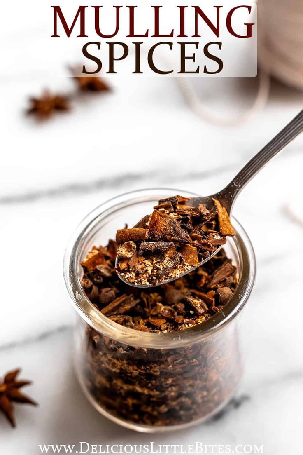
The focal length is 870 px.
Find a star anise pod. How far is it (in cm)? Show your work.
Location: (47, 105)
Edges: (27, 111), (67, 100)
Span in the image = sqrt((67 - 27)^2 + (111 - 100)^2) = 41 px
True span: about 2.3 cm
Depth = focal length * true span / span in the image = 870 * 2.3 / 41 = 48.8 cm
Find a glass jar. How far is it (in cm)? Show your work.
Location: (154, 358)
Edges: (113, 200), (182, 427)
Span in the image = sqrt((182 - 113)^2 + (427 - 200)^2) = 237 px
True span: about 9.4 cm
Depth = focal length * true span / span in the image = 870 * 9.4 / 237 = 34.5 cm
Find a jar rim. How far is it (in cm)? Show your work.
Location: (153, 336)
Edges: (63, 264), (245, 301)
Span in the image = sqrt((245 - 63)^2 + (301 - 264)^2) = 186 px
True span: about 7.1 cm
Depth = focal length * true span / span in the image = 870 * 7.1 / 186 = 33.2 cm
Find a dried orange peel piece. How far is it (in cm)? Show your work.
Location: (224, 220)
Edges: (213, 198), (229, 235)
Span in the image = sqrt((229 - 213)^2 + (235 - 198)^2) = 40 px
True span: about 1.6 cm
Depth = focal length * true span / span in the image = 870 * 1.6 / 40 = 34.8 cm
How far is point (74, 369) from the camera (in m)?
0.39
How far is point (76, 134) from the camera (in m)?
0.48
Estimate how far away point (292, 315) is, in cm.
40.1
